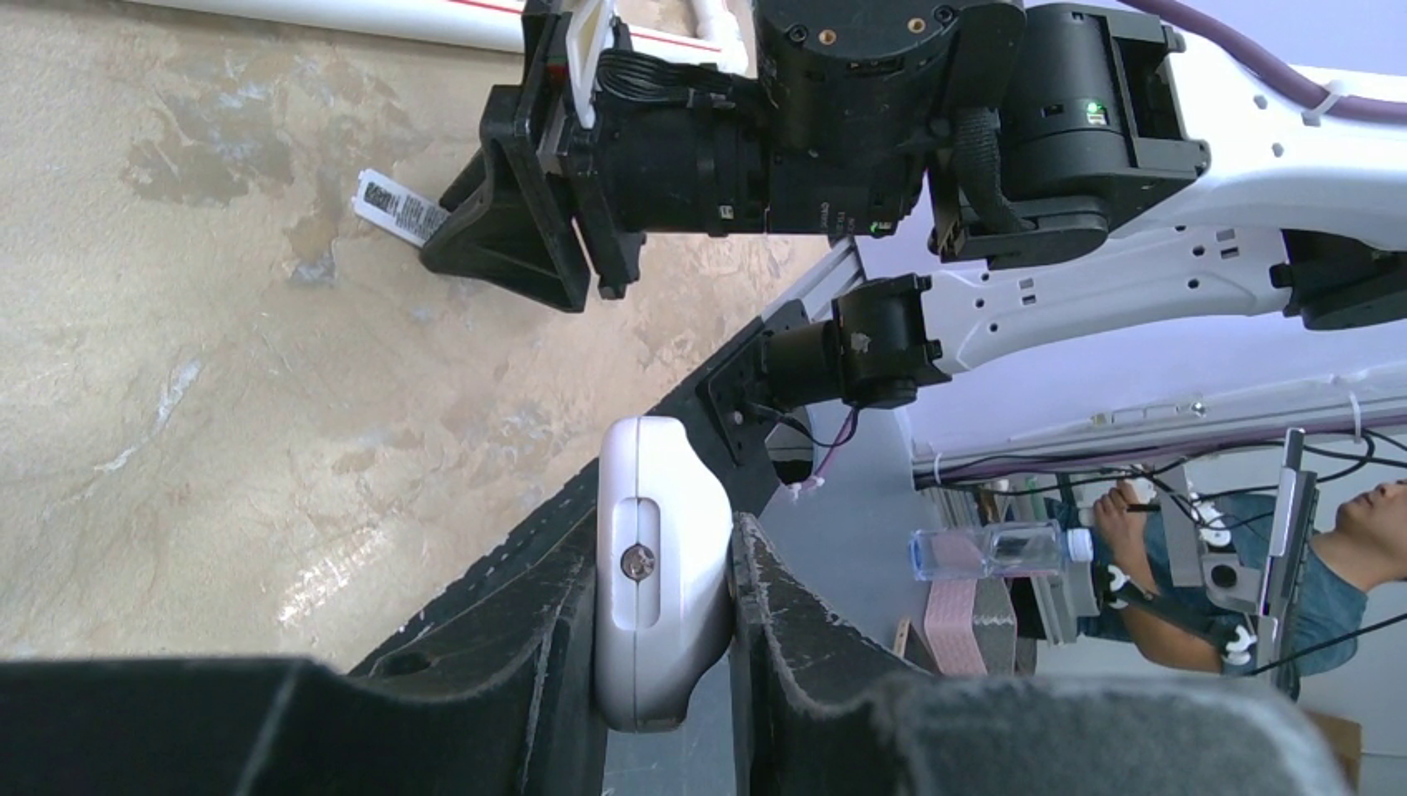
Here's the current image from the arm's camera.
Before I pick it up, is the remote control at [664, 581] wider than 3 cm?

Nope

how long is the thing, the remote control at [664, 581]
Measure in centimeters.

4.8

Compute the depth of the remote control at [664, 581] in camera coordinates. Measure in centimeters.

10.6

